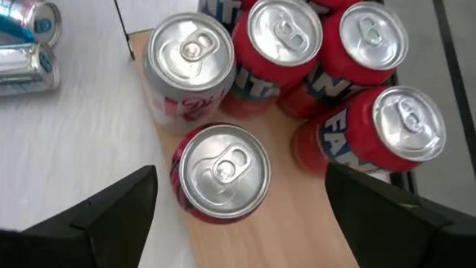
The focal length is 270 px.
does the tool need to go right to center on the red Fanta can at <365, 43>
yep
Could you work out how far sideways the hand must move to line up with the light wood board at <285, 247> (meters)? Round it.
It comes to 0.06 meters to the right.
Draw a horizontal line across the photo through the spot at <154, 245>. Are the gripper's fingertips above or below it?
The gripper's fingertips appear above the spot at <154, 245> in the photo.
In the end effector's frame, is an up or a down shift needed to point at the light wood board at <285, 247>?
Shift down.
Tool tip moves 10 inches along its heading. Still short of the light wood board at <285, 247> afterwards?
nope
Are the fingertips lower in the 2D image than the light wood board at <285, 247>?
Nope.
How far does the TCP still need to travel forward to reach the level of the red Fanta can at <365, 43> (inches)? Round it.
About 4 inches, forward only.
